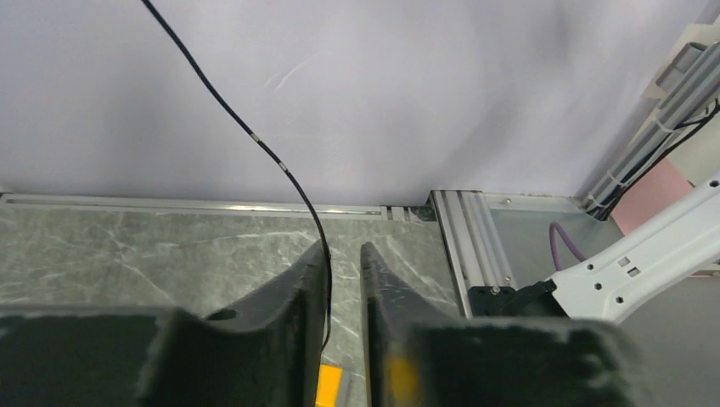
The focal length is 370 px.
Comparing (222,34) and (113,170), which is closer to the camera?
(222,34)

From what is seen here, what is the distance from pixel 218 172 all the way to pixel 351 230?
230mm

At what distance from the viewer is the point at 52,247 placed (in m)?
0.49

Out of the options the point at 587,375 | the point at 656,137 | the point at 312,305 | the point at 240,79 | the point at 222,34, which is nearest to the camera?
the point at 587,375

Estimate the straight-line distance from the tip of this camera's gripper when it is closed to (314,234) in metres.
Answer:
0.41

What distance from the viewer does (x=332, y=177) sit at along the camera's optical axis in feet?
1.97

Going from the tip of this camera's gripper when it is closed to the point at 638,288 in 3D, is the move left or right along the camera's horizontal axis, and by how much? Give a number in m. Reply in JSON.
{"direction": "right", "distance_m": 0.238}

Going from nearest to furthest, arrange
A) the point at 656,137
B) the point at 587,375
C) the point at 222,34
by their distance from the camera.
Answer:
the point at 587,375, the point at 222,34, the point at 656,137

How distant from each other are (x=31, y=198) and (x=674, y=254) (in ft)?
2.61

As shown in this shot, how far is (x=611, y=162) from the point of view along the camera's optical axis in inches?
24.08

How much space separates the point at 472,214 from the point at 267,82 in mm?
383

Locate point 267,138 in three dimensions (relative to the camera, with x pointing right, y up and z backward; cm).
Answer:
(-13.5, 9.8, -53.6)

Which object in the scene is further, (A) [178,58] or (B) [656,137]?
(B) [656,137]

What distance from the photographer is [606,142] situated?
58.8 centimetres

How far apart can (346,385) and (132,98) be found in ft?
1.47

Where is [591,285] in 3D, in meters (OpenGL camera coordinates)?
(0.207, -0.071, -0.324)

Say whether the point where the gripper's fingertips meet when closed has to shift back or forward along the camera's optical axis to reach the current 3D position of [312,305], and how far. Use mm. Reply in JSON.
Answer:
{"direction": "back", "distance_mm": 60}

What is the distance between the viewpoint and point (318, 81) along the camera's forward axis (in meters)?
0.47

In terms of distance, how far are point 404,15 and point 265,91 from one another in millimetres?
198

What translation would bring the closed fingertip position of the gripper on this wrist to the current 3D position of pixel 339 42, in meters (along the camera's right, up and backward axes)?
(-0.018, 0.213, -0.289)

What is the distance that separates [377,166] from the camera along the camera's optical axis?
59.0cm

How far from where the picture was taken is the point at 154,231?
525 mm

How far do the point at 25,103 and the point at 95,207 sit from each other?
158 millimetres

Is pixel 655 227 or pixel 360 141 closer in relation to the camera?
pixel 655 227

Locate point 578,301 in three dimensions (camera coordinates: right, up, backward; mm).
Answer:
(198, -86, -327)

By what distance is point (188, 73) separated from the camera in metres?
0.46

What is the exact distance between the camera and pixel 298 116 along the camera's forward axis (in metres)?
0.51
